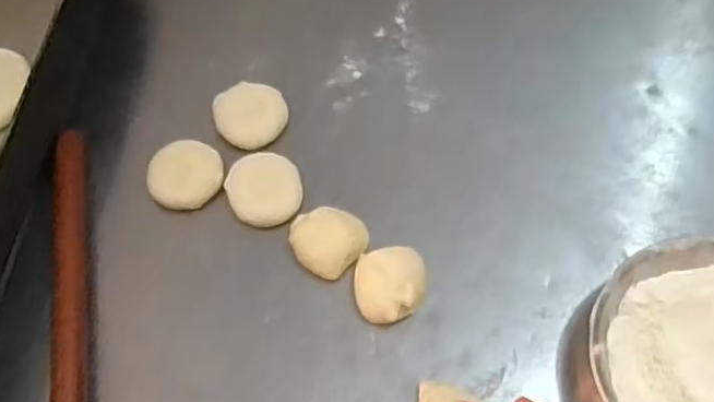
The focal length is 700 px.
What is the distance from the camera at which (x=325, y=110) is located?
69.2 centimetres

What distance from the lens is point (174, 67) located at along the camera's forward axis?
29.21 inches

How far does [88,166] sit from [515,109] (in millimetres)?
416

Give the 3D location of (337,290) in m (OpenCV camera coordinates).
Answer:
(-0.016, 0.075, 0.592)

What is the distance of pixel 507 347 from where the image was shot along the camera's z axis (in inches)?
22.16

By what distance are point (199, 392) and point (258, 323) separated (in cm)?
7.2

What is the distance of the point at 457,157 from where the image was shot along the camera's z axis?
2.139 ft

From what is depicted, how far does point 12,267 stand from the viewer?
61.0cm

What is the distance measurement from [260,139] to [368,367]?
241mm

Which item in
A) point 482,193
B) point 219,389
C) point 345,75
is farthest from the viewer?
point 345,75

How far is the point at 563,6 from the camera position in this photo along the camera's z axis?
2.600ft

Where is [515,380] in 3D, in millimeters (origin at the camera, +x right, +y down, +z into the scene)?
(125, 142, 549)

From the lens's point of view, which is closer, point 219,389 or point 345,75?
point 219,389

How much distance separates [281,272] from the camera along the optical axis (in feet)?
1.967

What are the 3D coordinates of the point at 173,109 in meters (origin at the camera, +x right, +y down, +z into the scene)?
(-0.185, -0.091, 0.709)

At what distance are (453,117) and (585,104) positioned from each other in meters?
0.132

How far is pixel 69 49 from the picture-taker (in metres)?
0.663

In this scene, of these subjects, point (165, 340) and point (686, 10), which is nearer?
point (165, 340)

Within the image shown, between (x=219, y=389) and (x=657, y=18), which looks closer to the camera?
(x=219, y=389)

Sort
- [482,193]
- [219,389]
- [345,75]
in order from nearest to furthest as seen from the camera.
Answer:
[219,389]
[482,193]
[345,75]

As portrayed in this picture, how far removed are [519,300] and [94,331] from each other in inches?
14.13

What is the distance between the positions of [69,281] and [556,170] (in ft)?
1.440

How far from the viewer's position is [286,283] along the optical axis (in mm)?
595
